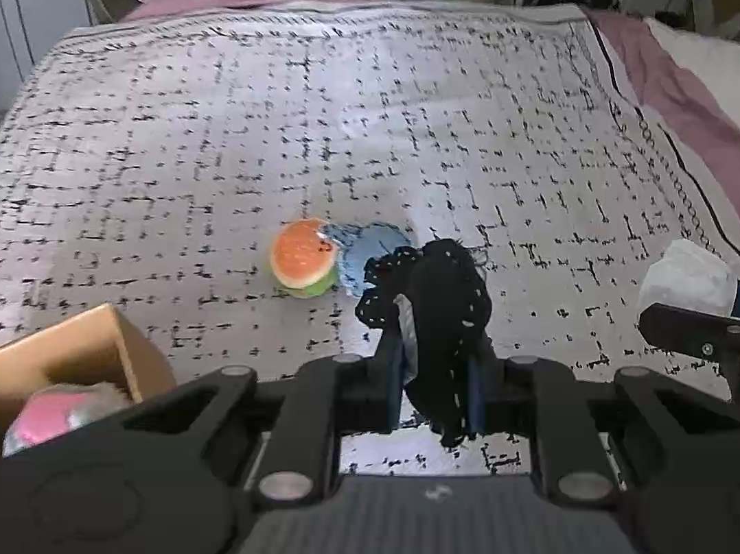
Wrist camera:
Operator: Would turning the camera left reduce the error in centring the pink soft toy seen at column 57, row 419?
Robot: yes
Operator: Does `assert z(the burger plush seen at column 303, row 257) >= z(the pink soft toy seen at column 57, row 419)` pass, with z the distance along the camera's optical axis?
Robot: yes
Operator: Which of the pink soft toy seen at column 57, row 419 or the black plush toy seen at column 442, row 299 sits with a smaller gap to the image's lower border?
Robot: the pink soft toy
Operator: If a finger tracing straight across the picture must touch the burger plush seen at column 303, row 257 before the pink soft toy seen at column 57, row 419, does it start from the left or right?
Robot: right
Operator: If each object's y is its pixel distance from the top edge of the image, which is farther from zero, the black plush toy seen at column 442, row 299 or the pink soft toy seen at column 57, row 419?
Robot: the pink soft toy
